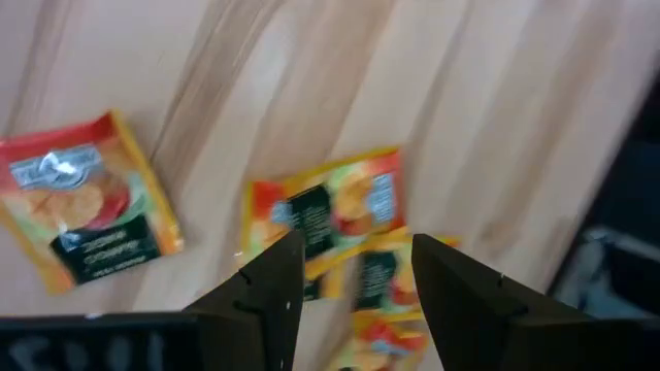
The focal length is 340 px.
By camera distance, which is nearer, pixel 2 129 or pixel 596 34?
pixel 2 129

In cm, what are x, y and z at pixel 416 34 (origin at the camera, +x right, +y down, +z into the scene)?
(5.0, -9.3, 20.1)

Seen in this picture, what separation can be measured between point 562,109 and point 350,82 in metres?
0.177

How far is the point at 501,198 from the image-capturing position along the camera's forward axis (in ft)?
0.843

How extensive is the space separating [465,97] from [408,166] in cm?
6.1

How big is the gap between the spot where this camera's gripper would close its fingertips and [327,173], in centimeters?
9.5

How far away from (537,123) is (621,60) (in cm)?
9.0

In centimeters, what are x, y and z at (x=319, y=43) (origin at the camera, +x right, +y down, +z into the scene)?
(-0.8, -7.9, 18.3)

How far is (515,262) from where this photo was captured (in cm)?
27.8

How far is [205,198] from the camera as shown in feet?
0.601

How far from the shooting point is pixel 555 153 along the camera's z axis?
0.875 feet

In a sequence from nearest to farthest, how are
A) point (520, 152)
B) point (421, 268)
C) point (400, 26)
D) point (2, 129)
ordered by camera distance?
point (421, 268), point (2, 129), point (400, 26), point (520, 152)

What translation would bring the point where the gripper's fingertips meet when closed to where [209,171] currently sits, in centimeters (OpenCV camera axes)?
(-7.6, -2.8, 7.0)

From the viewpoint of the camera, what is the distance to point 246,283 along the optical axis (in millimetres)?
69

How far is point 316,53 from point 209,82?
0.059 m

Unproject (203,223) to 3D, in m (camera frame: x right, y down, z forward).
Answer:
(-0.072, 0.019, 0.187)

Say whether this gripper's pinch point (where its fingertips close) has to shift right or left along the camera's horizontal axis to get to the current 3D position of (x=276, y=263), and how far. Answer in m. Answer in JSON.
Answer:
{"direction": "left", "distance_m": 0.024}

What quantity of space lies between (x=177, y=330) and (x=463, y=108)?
0.228 meters

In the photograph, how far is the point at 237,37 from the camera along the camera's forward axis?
0.555ft

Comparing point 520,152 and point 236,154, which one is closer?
point 236,154

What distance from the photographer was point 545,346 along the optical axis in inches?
1.99

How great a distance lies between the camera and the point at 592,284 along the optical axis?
286 mm

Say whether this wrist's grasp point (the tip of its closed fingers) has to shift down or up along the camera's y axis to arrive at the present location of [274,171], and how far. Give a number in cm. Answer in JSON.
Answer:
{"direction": "up", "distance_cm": 2.9}

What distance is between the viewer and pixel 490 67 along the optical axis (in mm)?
224

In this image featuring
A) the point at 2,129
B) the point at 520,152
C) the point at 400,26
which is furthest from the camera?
the point at 520,152

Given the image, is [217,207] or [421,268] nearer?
[421,268]

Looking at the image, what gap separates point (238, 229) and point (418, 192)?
0.120 m
